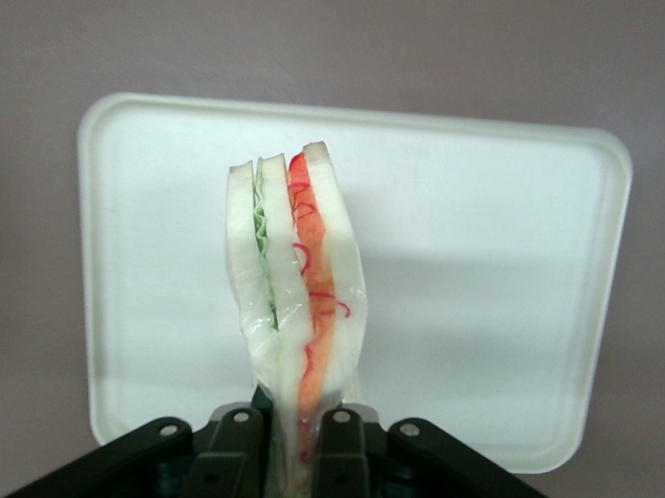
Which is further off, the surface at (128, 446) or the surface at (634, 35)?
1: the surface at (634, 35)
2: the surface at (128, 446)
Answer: 1: the surface at (634, 35)
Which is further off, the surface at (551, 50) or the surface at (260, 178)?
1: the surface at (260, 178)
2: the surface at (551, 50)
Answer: 2: the surface at (551, 50)
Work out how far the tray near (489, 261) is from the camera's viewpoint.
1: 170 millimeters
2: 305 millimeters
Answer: 2: 305 millimeters
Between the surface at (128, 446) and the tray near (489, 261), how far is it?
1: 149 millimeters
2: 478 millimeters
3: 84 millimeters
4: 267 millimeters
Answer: 4: 267 millimeters
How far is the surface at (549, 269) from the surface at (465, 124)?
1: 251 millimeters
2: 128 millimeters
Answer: 2: 128 millimeters
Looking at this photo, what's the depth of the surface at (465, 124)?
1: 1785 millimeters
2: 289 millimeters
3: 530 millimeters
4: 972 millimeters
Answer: 2: 289 millimeters
